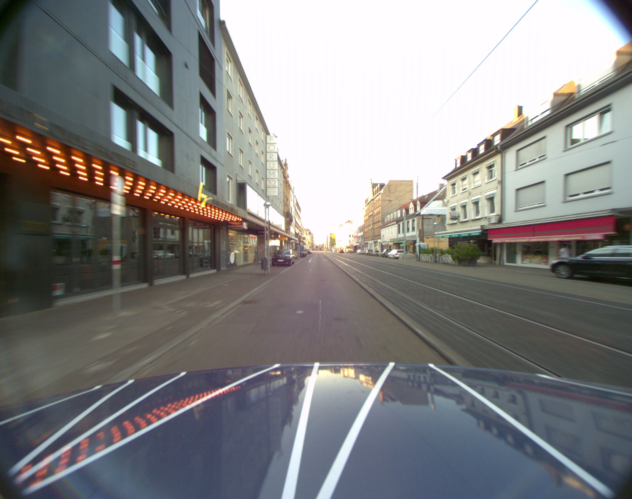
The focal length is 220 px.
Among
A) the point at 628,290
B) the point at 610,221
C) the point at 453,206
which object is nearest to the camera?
the point at 628,290

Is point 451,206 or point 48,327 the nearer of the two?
point 48,327

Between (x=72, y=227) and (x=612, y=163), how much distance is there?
79.9ft

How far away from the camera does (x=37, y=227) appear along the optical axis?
5123 millimetres

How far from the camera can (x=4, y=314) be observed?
4647 millimetres

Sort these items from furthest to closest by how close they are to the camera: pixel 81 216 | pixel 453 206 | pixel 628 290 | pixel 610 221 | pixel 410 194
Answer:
pixel 410 194, pixel 453 206, pixel 610 221, pixel 628 290, pixel 81 216

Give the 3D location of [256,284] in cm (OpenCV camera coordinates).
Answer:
(-288, 155, 1046)

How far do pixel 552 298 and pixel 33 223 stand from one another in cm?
1397

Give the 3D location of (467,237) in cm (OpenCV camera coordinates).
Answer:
(1663, -164, 2457)

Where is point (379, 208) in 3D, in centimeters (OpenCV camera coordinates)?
(1685, -1191, 6040)

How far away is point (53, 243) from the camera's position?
5.77 m

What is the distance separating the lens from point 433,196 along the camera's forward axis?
38.3 meters

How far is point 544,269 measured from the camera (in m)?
16.0

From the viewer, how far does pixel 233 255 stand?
17014 millimetres

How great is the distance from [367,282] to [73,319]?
372 inches

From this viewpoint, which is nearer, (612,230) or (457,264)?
(612,230)

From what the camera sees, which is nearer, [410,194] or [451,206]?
[451,206]

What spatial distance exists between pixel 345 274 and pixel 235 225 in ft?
26.1

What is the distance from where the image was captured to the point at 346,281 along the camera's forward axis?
1107 centimetres

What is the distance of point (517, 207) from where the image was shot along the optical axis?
18400 mm

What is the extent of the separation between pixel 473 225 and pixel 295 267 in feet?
63.5

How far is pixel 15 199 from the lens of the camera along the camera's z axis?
4783 millimetres

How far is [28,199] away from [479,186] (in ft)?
96.8
